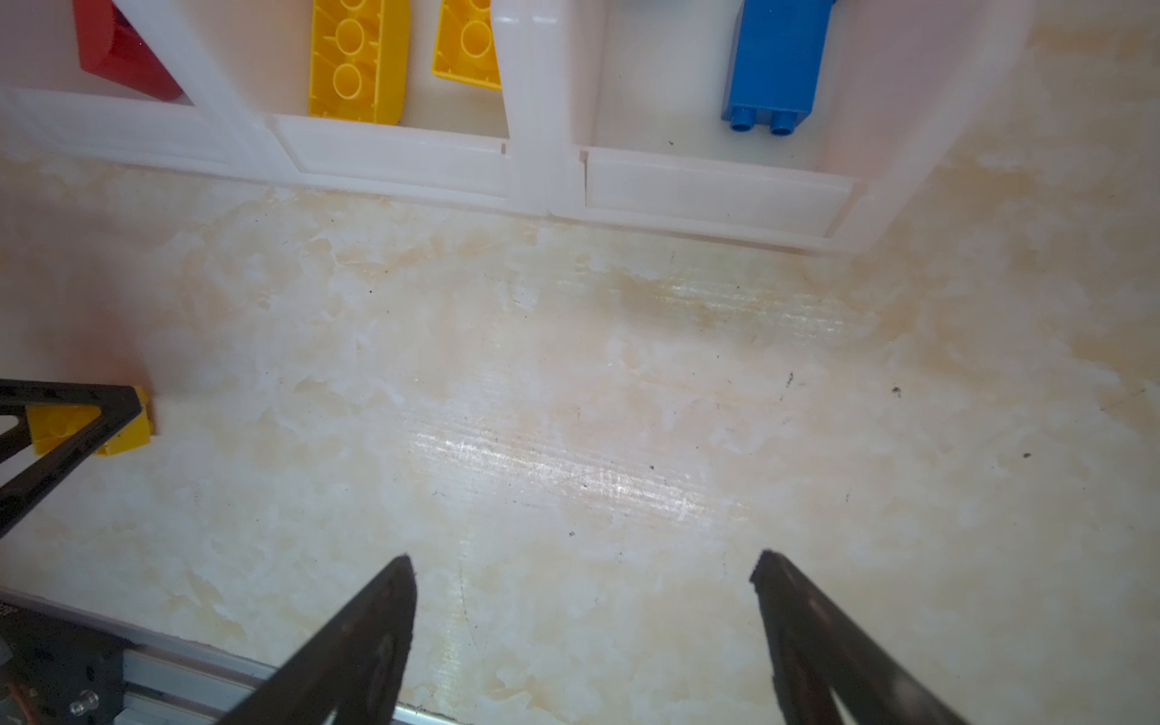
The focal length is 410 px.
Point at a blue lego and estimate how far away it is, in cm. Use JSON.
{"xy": [779, 34], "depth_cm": 15.3}
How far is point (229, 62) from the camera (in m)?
0.139
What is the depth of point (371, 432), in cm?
21.9
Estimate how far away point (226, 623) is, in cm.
24.9
